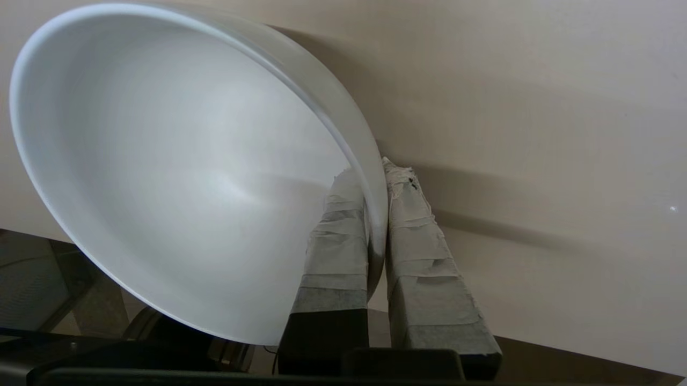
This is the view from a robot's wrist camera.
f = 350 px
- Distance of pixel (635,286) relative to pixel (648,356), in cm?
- approximately 6.4 centimeters
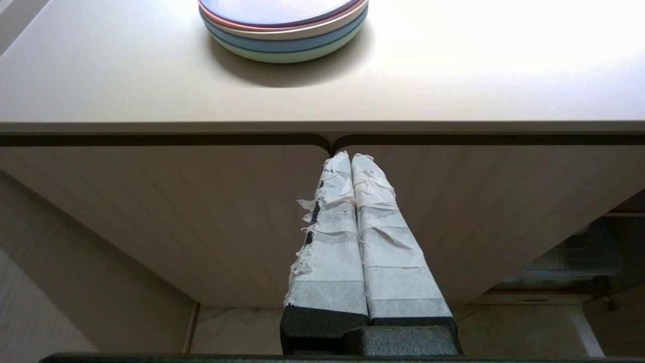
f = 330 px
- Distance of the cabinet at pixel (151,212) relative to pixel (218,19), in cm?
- approximately 26.8 centimeters
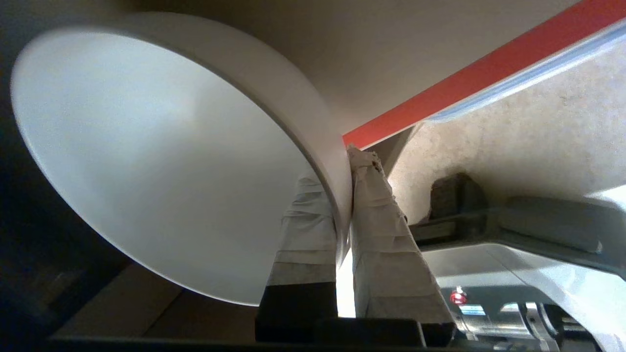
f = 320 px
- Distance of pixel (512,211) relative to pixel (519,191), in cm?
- approximately 19.1 centimeters
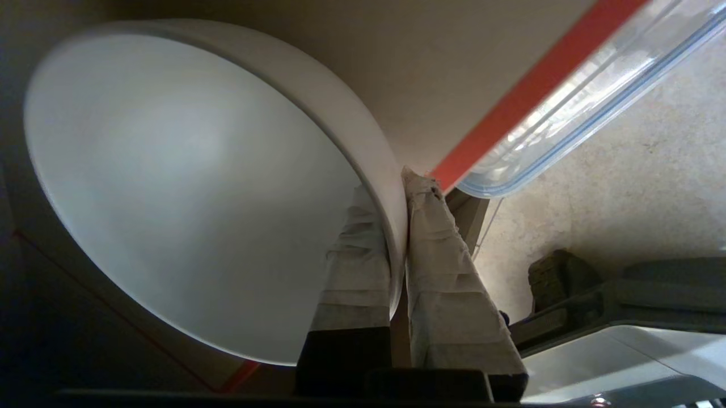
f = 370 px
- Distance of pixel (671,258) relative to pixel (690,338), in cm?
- approximately 24.5 centimeters
